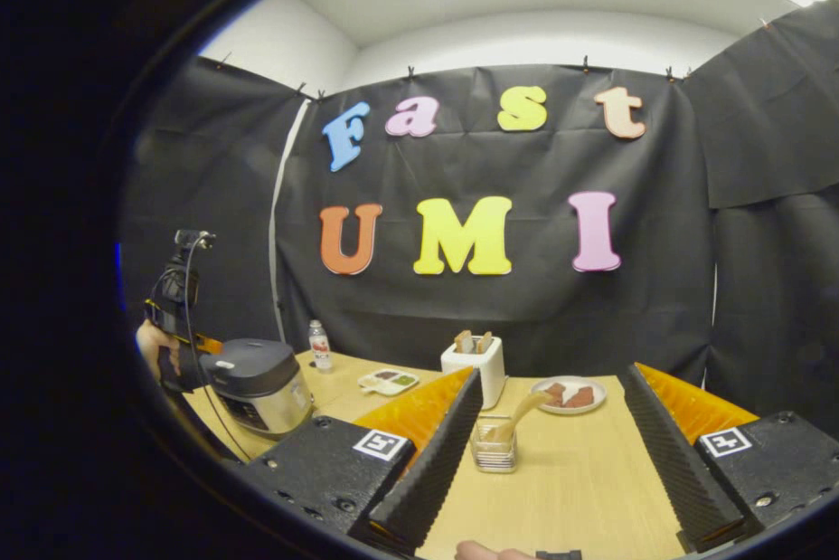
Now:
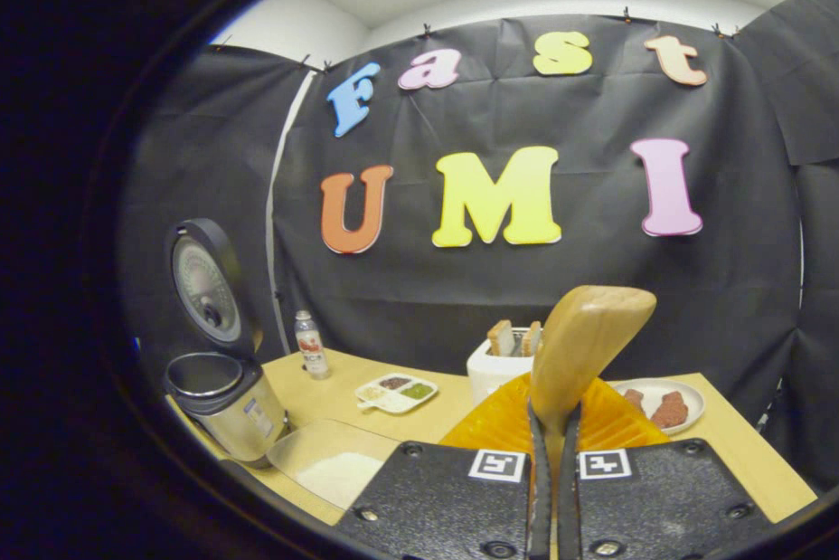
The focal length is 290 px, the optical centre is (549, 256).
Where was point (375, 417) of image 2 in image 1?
[373, 398]
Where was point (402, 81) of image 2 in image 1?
[389, 127]
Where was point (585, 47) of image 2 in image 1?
[542, 103]
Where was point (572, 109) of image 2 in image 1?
[526, 162]
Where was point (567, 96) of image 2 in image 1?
[522, 150]
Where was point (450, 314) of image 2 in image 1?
[426, 325]
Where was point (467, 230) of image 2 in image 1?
[440, 261]
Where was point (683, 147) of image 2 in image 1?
[611, 198]
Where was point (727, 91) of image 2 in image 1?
[662, 141]
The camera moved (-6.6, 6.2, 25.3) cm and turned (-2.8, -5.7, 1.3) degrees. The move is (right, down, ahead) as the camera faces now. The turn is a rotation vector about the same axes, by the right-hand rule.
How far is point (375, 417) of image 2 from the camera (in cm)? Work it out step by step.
Match in image 1: (373, 398)
Lens distortion: too large to triangulate
Depth by eye ≈ 40.9 cm
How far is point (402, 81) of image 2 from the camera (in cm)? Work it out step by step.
Match in image 1: (389, 127)
Lens distortion: too large to triangulate
Depth by eye ≈ 79.0 cm
